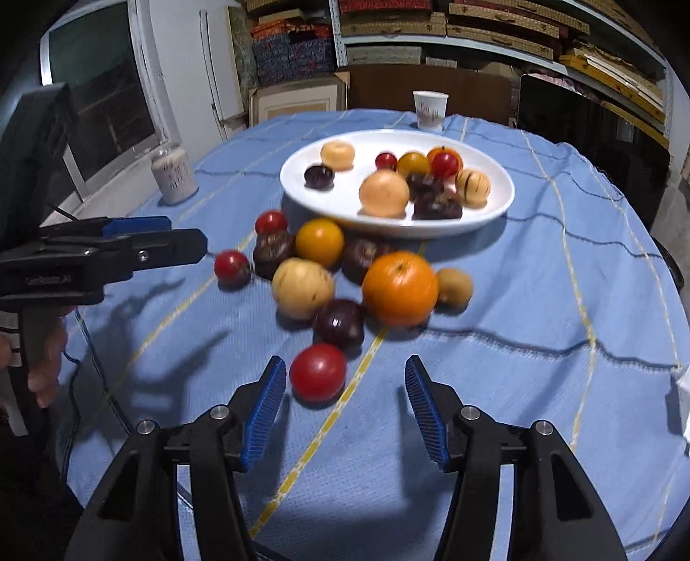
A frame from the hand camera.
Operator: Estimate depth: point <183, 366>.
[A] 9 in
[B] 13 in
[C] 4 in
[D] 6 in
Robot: D
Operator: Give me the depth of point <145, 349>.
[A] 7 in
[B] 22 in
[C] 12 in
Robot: A
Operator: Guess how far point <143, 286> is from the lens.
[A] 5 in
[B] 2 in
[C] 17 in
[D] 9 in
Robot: D
